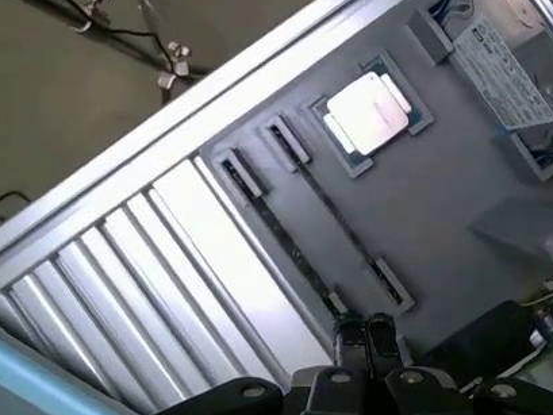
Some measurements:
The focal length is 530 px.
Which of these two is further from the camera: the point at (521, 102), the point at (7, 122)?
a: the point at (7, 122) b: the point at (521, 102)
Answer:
a
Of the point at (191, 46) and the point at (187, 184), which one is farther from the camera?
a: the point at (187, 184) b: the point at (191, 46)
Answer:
b
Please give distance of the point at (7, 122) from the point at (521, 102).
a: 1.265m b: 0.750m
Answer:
a
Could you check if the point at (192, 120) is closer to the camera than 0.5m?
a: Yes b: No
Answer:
a
